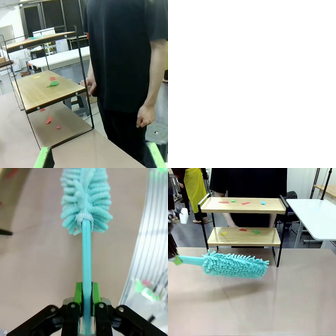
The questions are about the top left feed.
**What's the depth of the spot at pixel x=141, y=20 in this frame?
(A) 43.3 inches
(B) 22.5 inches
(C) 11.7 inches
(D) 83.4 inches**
B

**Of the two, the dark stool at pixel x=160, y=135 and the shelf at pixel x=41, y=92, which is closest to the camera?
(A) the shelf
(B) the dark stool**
A

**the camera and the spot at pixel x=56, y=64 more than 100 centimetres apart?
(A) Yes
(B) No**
A

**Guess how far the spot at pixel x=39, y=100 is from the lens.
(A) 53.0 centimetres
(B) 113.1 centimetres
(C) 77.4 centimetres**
A

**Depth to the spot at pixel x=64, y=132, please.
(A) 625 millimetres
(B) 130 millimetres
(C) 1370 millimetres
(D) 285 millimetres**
A

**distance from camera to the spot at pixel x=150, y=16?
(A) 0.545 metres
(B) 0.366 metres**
A

